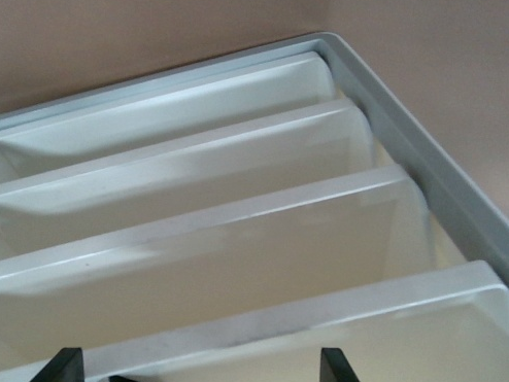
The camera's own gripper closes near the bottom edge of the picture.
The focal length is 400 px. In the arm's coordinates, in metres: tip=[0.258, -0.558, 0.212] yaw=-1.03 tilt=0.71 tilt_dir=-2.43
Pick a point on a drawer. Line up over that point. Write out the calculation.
Drawer: at (235, 359)
Spot straight below the gripper: (202, 370)
Offset right in the image ≈ 0.013 m
Offset up in the image ≈ 0.011 m
Image right, in the arm's axes = (cos(yaw), sin(yaw)) = (cos(-1.03), sin(-1.03)) = (0.515, -0.857)
Image up, in the arm's axes = (-sin(yaw), cos(yaw)) = (0.857, 0.515)
Move = offset right × image right + offset up × image up = 0.013 × (0.515, -0.857) + 0.011 × (0.857, 0.515) = (0.016, -0.005) m
Goal = tip + move = (0.258, -0.558) + (0.016, -0.005) = (0.274, -0.563) m
Length of the move = √(0.016² + (-0.005)²) = 0.017 m
Already lined up (within 0.02 m)? 0.017 < 0.02, so yes
